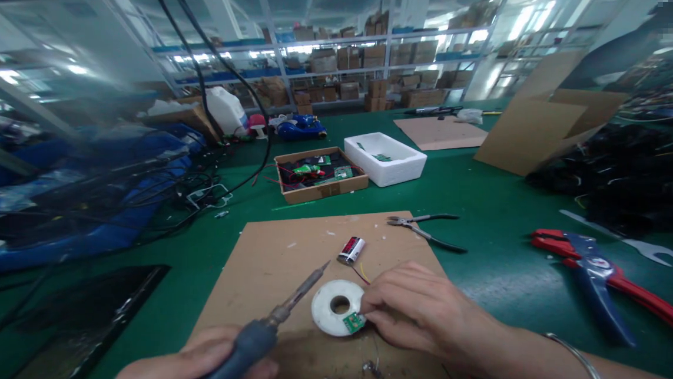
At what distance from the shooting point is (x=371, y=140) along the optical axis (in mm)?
536

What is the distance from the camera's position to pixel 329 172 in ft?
1.521

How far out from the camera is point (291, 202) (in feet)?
1.287

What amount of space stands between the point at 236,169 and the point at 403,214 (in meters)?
0.533

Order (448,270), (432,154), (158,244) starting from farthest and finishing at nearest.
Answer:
(432,154) > (158,244) > (448,270)

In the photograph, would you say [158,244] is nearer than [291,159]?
Yes

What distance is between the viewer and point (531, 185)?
39.8cm

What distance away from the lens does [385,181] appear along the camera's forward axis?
41.7 centimetres

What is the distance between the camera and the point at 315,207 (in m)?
0.392

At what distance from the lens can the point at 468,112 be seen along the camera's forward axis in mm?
766

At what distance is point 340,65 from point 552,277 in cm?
421.6

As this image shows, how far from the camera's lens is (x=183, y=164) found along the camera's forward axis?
22.29 inches

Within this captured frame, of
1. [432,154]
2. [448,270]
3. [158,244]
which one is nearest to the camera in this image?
[448,270]

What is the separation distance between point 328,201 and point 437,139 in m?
0.515

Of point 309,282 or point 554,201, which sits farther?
point 554,201

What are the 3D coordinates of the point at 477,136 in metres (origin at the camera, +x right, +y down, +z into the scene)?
(0.499, -0.248, 0.645)

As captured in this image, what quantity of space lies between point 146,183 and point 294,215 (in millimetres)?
340

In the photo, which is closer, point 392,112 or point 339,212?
point 339,212

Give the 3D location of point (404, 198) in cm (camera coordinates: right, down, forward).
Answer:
(14.7, 2.5, 39.1)

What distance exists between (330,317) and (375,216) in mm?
215

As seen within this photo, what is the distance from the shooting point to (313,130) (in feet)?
2.366

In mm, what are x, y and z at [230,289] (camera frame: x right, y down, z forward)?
(-149, 185, 255)

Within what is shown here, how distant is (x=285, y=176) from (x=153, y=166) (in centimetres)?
29.7
